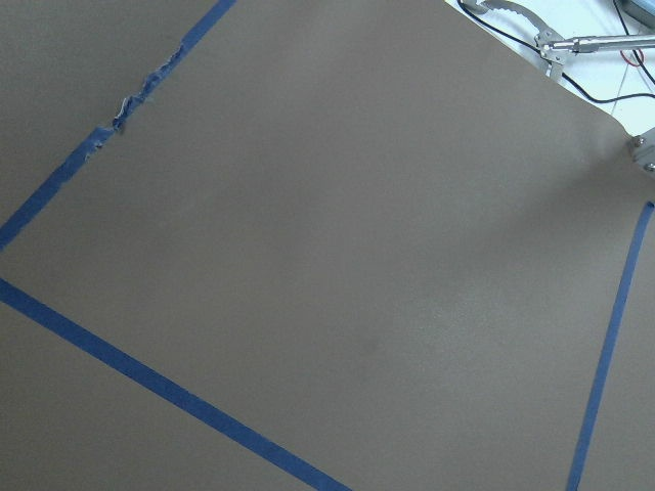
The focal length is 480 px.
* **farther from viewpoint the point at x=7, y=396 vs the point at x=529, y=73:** The point at x=529, y=73.
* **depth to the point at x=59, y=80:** 30.7cm.
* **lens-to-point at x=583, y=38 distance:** 59.3cm.
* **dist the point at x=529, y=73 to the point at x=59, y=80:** 38.7cm.
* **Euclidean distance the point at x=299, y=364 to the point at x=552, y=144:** 29.9cm.
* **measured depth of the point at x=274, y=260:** 31.4cm.
